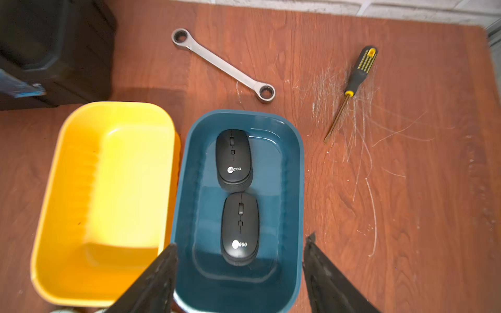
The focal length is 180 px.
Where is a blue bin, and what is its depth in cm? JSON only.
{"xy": [216, 286], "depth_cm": 26.2}
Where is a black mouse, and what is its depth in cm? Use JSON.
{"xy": [240, 211], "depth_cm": 26.1}
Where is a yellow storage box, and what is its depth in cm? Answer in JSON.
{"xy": [103, 233], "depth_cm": 28.0}
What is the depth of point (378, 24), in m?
0.371
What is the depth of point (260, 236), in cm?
28.2
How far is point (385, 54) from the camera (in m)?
0.356
